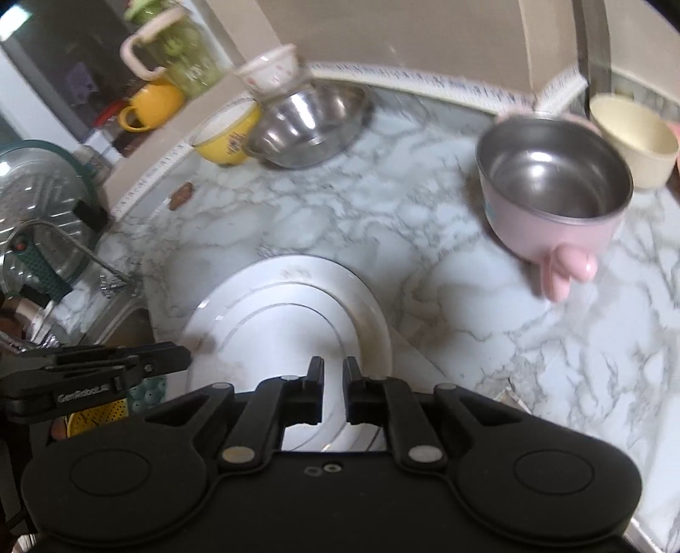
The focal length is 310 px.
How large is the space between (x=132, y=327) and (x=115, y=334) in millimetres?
47

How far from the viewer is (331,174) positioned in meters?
0.355

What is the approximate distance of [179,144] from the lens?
19.20 inches

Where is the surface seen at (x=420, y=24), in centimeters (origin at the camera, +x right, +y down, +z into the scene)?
(8.6, -26.0, 22.2)

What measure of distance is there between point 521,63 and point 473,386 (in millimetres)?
255

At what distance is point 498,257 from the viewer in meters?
0.219

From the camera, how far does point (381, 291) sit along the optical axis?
24.9 cm

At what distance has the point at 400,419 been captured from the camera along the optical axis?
7.1cm

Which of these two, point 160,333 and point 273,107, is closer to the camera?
point 160,333

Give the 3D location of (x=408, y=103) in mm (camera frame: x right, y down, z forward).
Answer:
(91, -223, 328)

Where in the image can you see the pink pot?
(553, 213)

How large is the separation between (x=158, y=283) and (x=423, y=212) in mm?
358

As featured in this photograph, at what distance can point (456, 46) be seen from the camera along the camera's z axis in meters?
0.216

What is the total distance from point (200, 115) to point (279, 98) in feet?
0.524

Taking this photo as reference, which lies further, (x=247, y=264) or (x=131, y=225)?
(x=131, y=225)

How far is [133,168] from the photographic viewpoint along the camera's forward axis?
0.462 meters

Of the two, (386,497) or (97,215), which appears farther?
(97,215)

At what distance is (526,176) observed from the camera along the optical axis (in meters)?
0.209
